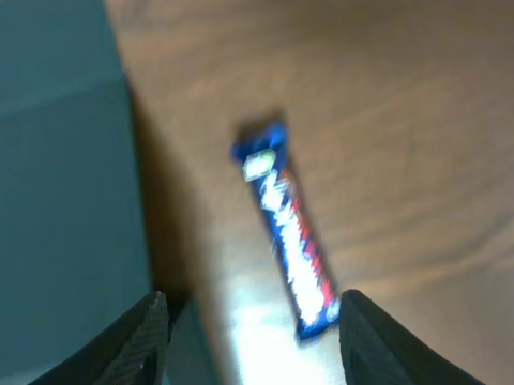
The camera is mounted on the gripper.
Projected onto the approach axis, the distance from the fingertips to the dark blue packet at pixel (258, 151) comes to 14.7 cm.
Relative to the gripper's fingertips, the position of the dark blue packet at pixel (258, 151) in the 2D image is higher.
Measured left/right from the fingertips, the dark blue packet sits 0.5 cm to the right.
